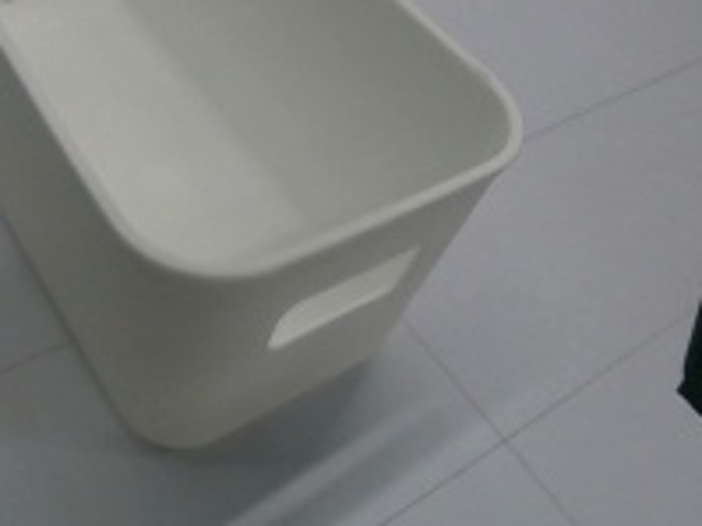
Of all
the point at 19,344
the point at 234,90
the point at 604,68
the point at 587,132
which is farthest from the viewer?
the point at 604,68

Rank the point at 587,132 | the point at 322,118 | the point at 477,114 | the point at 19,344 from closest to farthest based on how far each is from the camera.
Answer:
the point at 477,114 → the point at 19,344 → the point at 322,118 → the point at 587,132

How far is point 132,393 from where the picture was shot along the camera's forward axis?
7.22 inches

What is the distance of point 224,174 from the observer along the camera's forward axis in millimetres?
271

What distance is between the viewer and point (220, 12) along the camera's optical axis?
25.8cm

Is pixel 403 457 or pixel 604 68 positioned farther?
pixel 604 68

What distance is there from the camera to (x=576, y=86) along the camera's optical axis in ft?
1.166

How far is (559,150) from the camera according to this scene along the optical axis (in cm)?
32.6

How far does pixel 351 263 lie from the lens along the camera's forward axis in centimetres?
15.5

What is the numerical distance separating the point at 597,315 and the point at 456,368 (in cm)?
6.1

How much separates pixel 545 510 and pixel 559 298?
0.079 metres

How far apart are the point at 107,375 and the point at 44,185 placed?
0.179ft

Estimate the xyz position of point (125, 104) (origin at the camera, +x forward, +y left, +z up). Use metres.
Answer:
(0.281, 0.085, 0.059)

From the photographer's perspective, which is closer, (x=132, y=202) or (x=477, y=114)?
(x=477, y=114)

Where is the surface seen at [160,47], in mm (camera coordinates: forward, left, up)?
(300, 76, 85)

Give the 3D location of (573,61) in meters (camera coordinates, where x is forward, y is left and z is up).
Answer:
(0.366, -0.099, 0.091)

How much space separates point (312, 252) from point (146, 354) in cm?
4.9

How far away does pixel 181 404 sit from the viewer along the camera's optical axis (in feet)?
0.586

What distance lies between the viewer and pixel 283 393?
212mm

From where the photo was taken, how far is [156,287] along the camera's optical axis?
0.447 ft

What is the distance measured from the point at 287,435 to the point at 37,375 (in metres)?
0.074

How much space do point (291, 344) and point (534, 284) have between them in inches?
4.99

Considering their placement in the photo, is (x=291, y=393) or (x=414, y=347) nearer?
(x=291, y=393)
